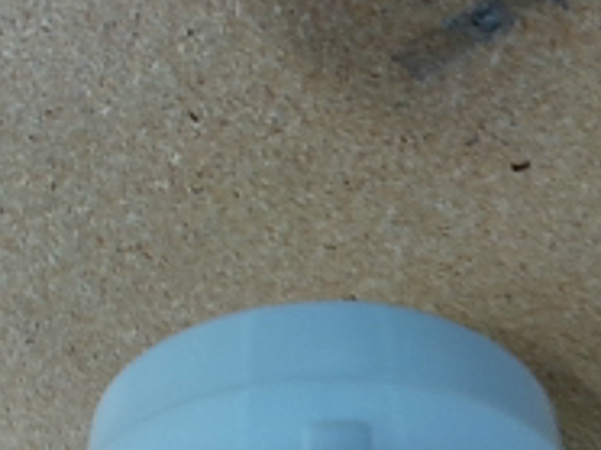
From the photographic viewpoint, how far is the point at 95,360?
31.3cm

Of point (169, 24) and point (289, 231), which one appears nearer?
point (169, 24)

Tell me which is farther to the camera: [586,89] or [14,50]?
[586,89]

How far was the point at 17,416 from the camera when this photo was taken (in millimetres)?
323

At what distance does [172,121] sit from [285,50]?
0.036m

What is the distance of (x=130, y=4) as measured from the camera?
0.800 feet

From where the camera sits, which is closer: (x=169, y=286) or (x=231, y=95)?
(x=231, y=95)

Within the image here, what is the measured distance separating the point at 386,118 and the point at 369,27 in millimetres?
28

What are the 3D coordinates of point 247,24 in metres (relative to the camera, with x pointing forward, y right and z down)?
(0.251, -0.014, -0.051)

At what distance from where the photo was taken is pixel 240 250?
293mm

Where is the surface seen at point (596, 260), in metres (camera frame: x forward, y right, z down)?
(0.310, 0.091, 0.011)

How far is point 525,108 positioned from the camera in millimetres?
274

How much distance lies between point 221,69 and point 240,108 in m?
0.013

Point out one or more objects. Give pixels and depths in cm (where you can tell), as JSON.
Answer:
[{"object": "tabletop", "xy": [46, 101], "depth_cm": 25.7}, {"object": "cup", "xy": [321, 441]}]

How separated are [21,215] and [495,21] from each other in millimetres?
140

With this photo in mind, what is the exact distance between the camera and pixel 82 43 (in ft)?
0.815

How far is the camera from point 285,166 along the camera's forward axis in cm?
27.7

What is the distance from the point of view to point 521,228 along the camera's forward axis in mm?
299
